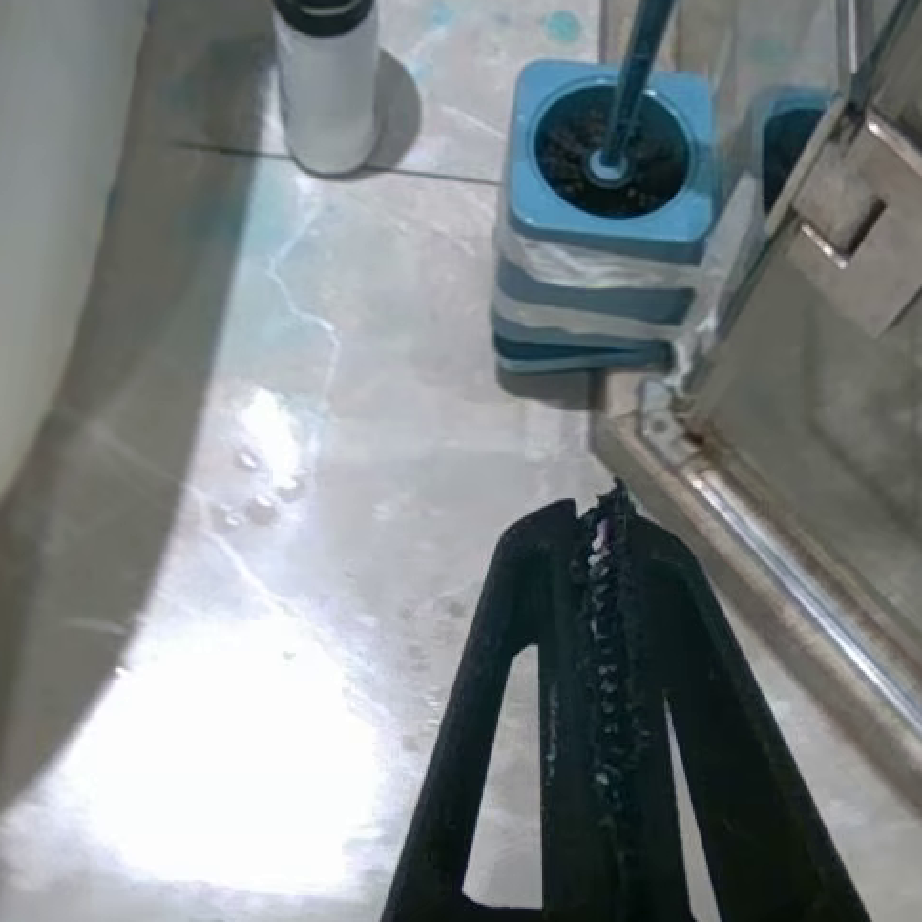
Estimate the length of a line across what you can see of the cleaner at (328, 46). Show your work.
Actual span ≈ 5.6 cm
Opposite edges: (275, 46), (378, 46)
Span in the image = 378 − 275 = 103 px
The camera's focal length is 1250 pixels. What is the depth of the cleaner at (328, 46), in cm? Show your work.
Depth = focal length × actual span / span in the image = 1250 × 5.6 / 103 = 68.0 cm
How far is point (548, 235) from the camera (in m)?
0.598
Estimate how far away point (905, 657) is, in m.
0.651
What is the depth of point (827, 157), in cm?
46.8
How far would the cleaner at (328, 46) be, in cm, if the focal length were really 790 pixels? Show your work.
Depth = focal length × actual span / span in the image = 790 × 5.6 / 103 = 43.0 cm
